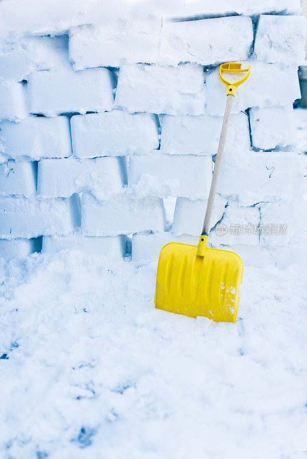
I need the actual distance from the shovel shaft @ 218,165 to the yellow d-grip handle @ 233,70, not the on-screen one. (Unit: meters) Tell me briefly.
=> Close to 0.49 m.
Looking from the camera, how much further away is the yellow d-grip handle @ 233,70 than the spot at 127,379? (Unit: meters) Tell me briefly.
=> Approximately 0.37 m.
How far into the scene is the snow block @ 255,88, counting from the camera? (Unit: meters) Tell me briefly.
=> It's roughly 2.17 m from the lens.
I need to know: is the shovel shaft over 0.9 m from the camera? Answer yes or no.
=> yes
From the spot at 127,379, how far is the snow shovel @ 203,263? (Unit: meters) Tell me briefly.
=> Around 0.65 m.
